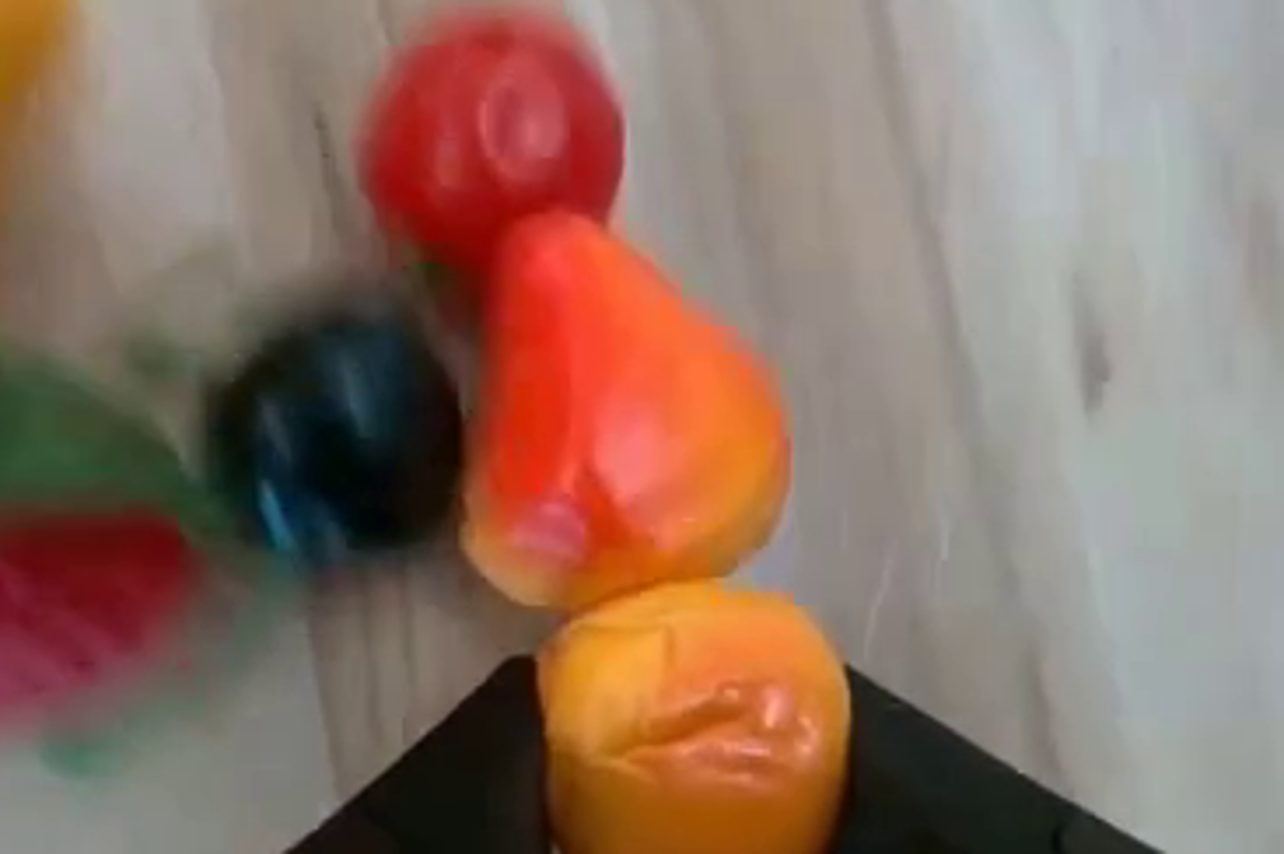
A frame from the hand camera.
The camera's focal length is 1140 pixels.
to get centred horizontally in the frame, the small dark blue ball needs to go right.
Measured against the small dark blue ball, the yellow-orange fruit at (690, 677) falls to the right in the image.
Sliding the small dark blue ball over to the yellow-orange fruit at (690, 677) would move it in the image in this vertical direction: down.
